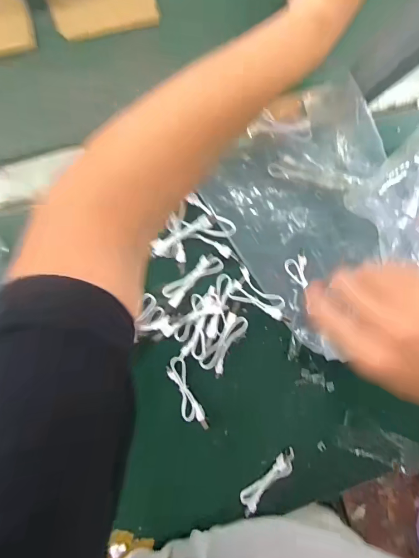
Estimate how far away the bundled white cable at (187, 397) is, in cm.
36.9
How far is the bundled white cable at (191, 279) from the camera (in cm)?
35.5
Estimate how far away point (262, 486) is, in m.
0.384
